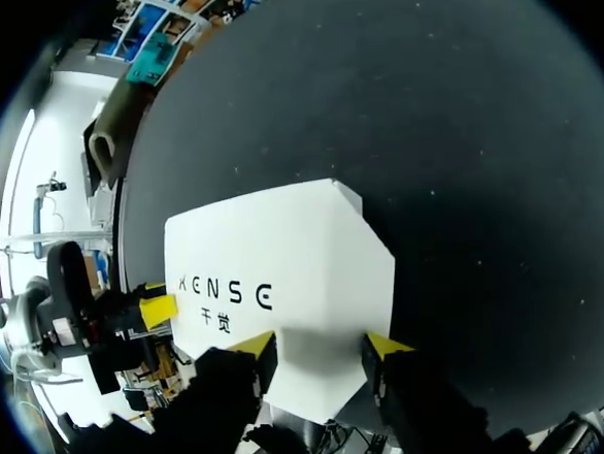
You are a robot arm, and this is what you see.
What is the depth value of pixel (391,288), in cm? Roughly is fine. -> Roughly 12 cm from the viewpoint.
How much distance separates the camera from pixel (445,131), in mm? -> About 109 mm.
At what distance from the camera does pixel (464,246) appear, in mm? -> Approximately 100 mm.
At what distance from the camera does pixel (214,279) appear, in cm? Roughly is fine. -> Roughly 14 cm from the viewpoint.
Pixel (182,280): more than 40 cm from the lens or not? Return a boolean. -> false
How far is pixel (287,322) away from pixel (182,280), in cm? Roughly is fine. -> It's about 12 cm.
